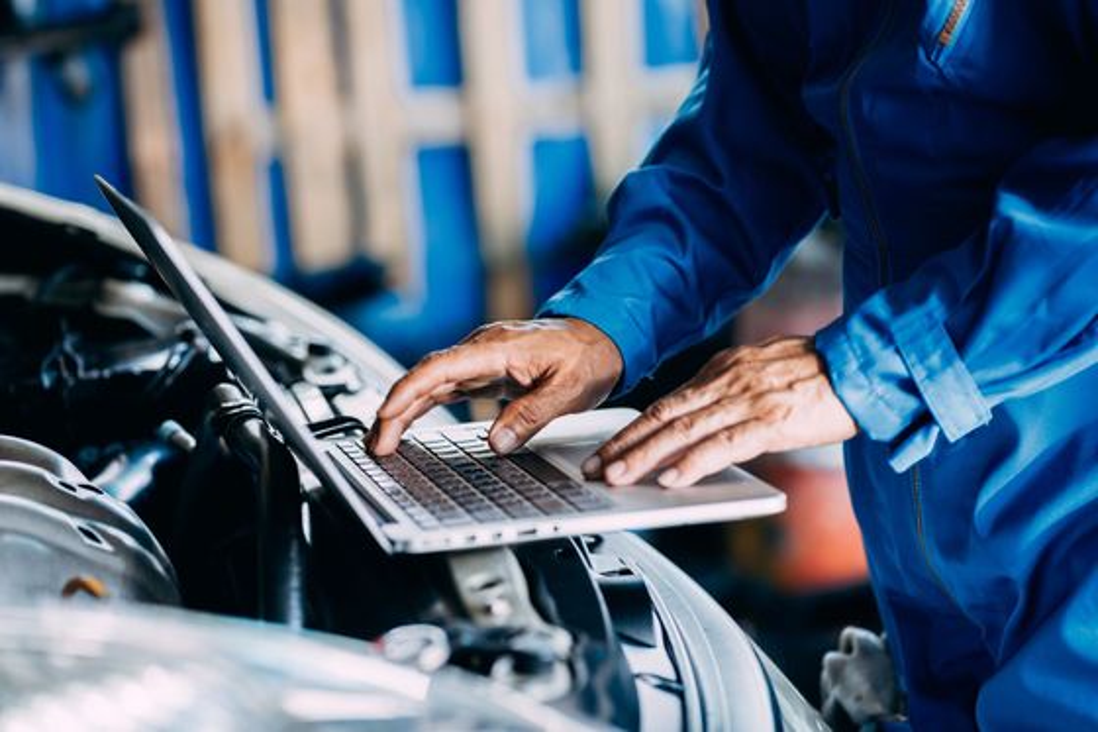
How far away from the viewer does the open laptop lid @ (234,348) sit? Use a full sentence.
Relative to the camera, the open laptop lid @ (234,348) sits at a depth of 106.0 cm.
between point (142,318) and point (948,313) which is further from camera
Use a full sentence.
Of the pair point (142,318) and point (948,313), the one farther out is point (142,318).
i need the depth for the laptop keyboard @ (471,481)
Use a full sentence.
In this image, the depth of the laptop keyboard @ (471,481) is roughly 112.4 cm.
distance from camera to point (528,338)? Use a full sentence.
Measured from the camera, point (528,338) is 127.1 cm away.
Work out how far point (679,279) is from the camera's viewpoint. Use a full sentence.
The distance from the camera to point (679,279) comes out to 137.4 cm.
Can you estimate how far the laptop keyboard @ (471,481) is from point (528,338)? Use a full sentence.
Measured point to point, point (528,338) and the laptop keyboard @ (471,481) are 16.9 cm apart.
